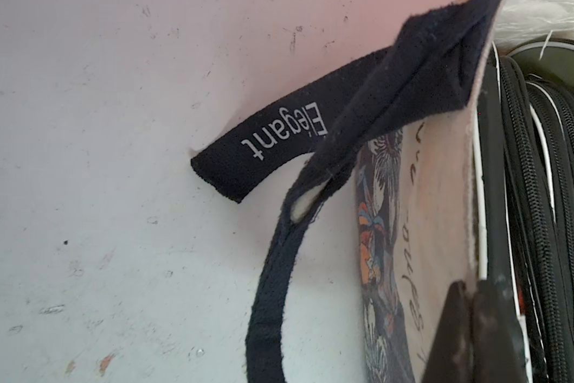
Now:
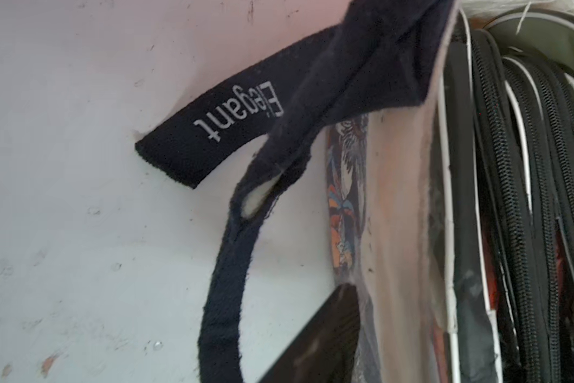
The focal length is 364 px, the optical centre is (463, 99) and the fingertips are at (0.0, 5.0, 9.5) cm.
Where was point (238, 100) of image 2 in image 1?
[282, 121]
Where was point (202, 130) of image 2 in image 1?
[249, 149]
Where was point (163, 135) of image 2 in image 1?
[214, 153]
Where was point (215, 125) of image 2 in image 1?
[260, 145]
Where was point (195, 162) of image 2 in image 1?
[241, 178]
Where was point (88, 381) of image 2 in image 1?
[138, 382]
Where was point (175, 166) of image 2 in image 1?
[224, 182]
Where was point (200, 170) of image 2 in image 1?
[245, 186]
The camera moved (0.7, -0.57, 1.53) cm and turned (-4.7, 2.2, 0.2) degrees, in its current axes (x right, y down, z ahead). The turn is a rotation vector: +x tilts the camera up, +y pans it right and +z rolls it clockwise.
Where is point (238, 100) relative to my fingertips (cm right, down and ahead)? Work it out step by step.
In image 1: (282, 121)
Lens distortion: small
Without the rotation = (282, 121) rotated by (4.7, -2.2, -0.2) degrees = (265, 92)
Shift in x = 265 − 238 = 27 px
Pixels from centre = 265 − 463 = -198 px
Depth = (focal length × move right − pixels from centre × move ahead) / shift = (364 × 0.7 − (-198) × 1.53) / 27 = (254.8 − (-302.94)) / 27 = 557.74 / 27 = 20.7 cm
Right of the camera = (x − centre x) × depth / focal length = (238 − 463) × 20.7 / 364 = -12.8 cm
Down from the camera = (y − centre y) × depth / focal length = (100 − 99) × 20.7 / 364 = 0.1 cm
From the fingertips = (right, down, depth) − fingertips = (-12.8, 0.1, 20.7) − (0.0, 5.0, 9.5) = (-12.8, -4.9, 11.2) cm
Between the fingers? no
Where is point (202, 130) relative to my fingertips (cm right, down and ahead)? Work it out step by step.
In image 1: (249, 149)
Lens distortion: small
Without the rotation = (249, 149) rotated by (4.7, -2.2, -0.2) degrees = (232, 120)
Shift in x = 232 − 202 = 30 px
Pixels from centre = 232 − 463 = -231 px
Depth = (focal length × move right − pixels from centre × move ahead) / shift = (364 × 0.7 − (-231) × 1.53) / 30 = (254.8 − (-353.43)) / 30 = 608.23 / 30 = 20.3 cm
Right of the camera = (x − centre x) × depth / focal length = (202 − 463) × 20.3 / 364 = -14.6 cm
Down from the camera = (y − centre y) × depth / focal length = (130 − 99) × 20.3 / 364 = 1.7 cm
From the fingertips = (right, down, depth) − fingertips = (-14.6, 1.7, 20.3) − (0.0, 5.0, 9.5) = (-14.6, -3.3, 10.8) cm
Between the fingers? no
